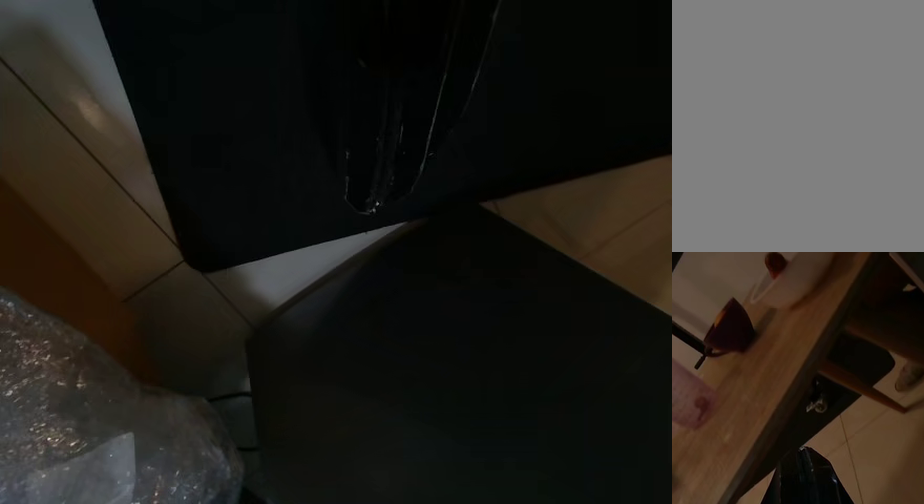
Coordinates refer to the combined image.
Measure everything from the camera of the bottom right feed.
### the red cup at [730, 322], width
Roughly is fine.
7 cm

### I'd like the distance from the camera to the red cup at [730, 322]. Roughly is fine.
47 cm

